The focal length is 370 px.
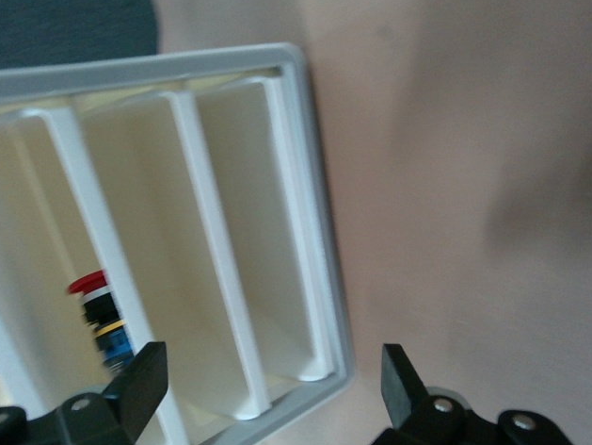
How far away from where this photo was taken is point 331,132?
0.845ft

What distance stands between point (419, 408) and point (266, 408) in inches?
8.85

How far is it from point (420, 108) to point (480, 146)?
0.04m

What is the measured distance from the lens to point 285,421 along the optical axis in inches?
11.66

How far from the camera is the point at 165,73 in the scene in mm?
210

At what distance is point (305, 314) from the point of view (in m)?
0.33

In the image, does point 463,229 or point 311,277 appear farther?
point 311,277

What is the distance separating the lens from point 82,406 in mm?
102

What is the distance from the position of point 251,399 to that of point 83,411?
225 mm

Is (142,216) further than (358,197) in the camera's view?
Yes

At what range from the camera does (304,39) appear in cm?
25.5

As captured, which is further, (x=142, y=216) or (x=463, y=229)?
(x=142, y=216)

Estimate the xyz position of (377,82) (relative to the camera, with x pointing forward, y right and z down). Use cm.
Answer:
(20.7, 4.7, -8.0)

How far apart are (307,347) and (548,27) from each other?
30.2 centimetres

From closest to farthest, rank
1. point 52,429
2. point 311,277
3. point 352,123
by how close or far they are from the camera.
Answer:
point 52,429
point 352,123
point 311,277

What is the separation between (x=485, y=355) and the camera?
0.633ft

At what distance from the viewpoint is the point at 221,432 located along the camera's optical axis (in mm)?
286

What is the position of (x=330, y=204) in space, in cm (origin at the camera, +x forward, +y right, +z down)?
(28.4, 2.7, -1.4)

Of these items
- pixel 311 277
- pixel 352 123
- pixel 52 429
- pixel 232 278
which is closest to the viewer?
pixel 52 429

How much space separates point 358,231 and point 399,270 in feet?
0.14

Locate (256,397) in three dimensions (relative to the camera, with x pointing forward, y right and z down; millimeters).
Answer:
(294, -32, 142)

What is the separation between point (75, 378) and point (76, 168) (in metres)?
0.17

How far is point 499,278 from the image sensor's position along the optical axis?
0.568 feet
